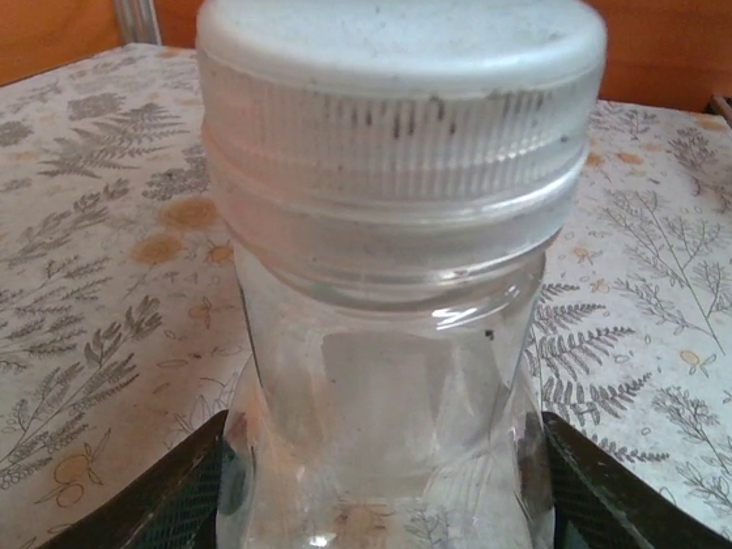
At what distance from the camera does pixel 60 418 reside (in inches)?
7.98

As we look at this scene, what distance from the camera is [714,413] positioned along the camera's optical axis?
0.211 metres

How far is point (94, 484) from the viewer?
182 mm

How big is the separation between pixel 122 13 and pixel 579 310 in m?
0.719

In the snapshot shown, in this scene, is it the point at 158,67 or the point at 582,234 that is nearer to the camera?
the point at 582,234

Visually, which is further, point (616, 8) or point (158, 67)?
point (158, 67)

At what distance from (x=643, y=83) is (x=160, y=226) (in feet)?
1.736

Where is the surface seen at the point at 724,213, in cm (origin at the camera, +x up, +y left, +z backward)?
(4.2, -24.9, -34.4)

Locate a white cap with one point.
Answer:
(401, 41)

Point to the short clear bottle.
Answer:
[388,340]

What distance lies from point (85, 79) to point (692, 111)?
26.26 inches

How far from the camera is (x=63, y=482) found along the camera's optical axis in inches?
7.15

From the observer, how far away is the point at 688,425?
0.675ft

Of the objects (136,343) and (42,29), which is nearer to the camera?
(136,343)

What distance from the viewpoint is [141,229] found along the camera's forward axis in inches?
12.30

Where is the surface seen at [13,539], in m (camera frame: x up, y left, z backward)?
(-0.085, 0.113, -0.167)

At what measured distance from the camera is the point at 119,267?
0.925ft

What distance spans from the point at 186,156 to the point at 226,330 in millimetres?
204

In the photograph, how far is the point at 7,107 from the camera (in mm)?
468
